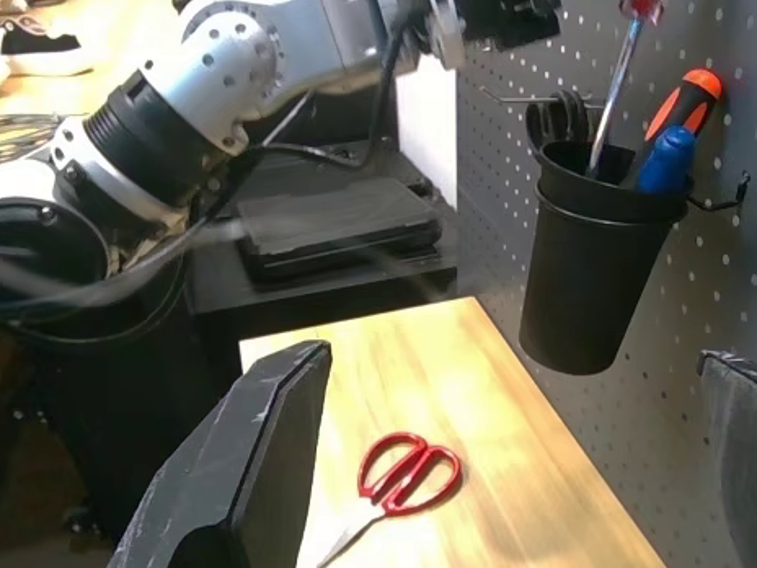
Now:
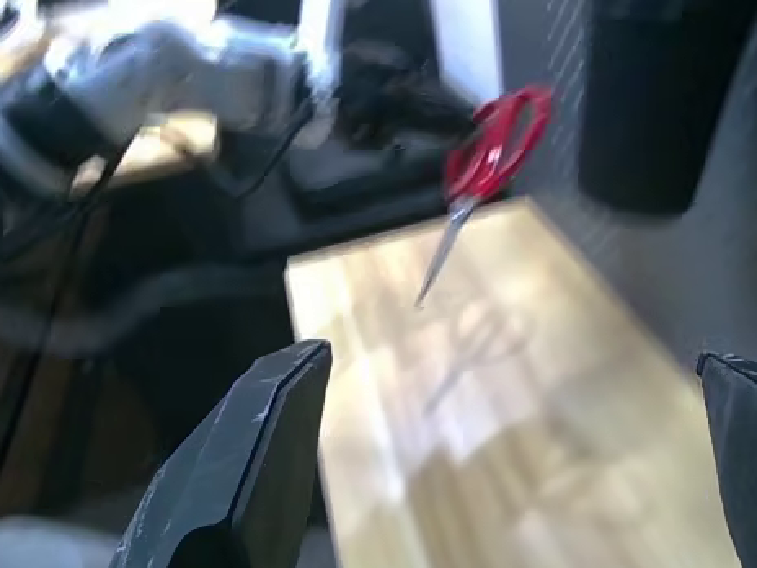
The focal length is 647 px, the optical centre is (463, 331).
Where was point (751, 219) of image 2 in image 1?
[663, 363]
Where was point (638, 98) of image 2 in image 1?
[575, 282]
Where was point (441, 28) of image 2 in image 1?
[403, 106]
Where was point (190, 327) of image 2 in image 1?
[133, 382]
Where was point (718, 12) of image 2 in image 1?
[640, 230]
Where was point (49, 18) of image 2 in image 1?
[16, 57]
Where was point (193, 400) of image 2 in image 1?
[126, 452]
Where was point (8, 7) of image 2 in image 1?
out of view
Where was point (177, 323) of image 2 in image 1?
[120, 378]
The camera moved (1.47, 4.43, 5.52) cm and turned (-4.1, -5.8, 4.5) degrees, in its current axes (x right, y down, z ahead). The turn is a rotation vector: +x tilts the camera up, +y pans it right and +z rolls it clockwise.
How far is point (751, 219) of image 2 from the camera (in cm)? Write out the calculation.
In image 1: (663, 363)
Lens distortion: small
Corrected for the turn = (663, 363) rotated by (4.1, 5.8, -4.5) degrees = (737, 298)
Parallax in y = 298 − 219 = 79 px
Pixels from centre = 298 − 331 = -33 px
Depth = (focal length × move down − pixels from centre × move ahead) / parallax = (647 × 4.43 − (-33) × 5.52) / 79 = (2866.21 − (-182.16)) / 79 = 3048.37 / 79 = 38.6 cm
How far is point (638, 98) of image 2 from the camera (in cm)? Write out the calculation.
In image 1: (575, 282)
Lens distortion: small
Corrected for the turn = (575, 282) rotated by (4.1, 5.8, -4.5) degrees = (639, 222)
Parallax in y = 222 − 98 = 124 px
Pixels from centre = 222 − 331 = -109 px
Depth = (focal length × move down − pixels from centre × move ahead) / parallax = (647 × 4.43 − (-109) × 5.52) / 124 = (2866.21 − (-601.68)) / 124 = 3467.89 / 124 = 28.0 cm
